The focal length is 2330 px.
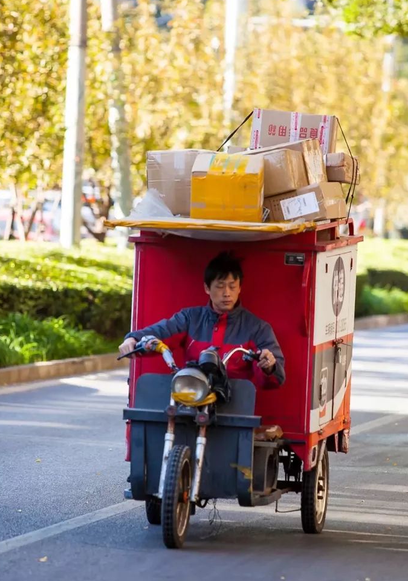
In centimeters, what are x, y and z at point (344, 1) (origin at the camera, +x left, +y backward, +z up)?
(-232, -3846, 477)

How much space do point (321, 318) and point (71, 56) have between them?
21499mm

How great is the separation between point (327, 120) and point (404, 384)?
506 inches

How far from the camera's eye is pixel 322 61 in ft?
192

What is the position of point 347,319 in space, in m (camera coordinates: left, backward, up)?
(-0.88, -14.24, -0.18)

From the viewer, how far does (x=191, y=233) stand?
12289mm

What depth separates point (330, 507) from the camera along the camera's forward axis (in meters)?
14.9

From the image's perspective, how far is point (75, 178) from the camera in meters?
35.2

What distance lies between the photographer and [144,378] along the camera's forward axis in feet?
39.9

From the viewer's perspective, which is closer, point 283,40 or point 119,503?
point 119,503

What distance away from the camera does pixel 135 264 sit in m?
13.3

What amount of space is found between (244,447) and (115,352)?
1735cm

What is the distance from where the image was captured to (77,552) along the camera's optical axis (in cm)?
1188

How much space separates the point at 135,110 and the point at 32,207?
21.9 ft

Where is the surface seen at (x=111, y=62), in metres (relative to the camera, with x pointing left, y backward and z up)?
(1.57, -39.55, 3.87)

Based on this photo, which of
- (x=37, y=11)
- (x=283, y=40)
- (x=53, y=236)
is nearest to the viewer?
(x=37, y=11)

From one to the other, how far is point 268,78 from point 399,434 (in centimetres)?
3247

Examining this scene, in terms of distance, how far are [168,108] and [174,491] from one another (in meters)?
33.2

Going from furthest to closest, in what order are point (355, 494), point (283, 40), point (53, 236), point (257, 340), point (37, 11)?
1. point (53, 236)
2. point (283, 40)
3. point (37, 11)
4. point (355, 494)
5. point (257, 340)

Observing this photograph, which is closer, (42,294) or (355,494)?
(355,494)

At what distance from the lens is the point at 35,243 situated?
3696cm

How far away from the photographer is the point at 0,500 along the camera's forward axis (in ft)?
47.0
